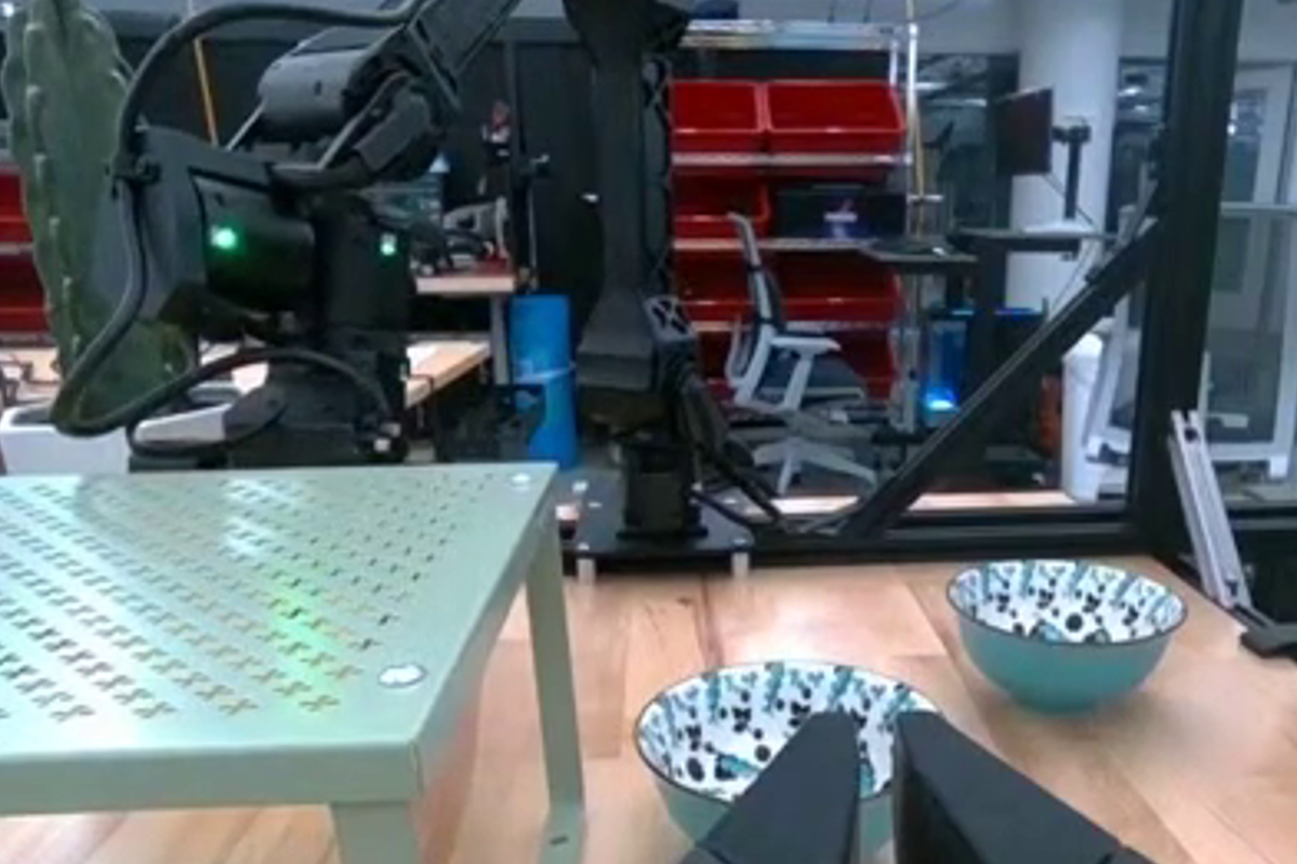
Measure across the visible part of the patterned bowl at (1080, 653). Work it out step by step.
Real span ≈ 9.5 cm
Edges: (964, 637), (1169, 637)
Span in pixels = 1169 - 964 = 205 px
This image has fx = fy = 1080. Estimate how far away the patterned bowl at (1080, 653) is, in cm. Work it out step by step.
Distance from the camera = focal length * real span / span in pixels = 1080 * 9.5 / 205 = 50.0 cm
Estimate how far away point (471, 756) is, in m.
0.51
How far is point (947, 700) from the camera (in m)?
0.56
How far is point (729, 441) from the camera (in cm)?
76.5
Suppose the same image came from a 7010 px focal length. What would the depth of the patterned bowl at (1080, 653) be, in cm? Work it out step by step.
Distance from the camera = focal length * real span / span in pixels = 7010 * 9.5 / 205 = 324.9 cm
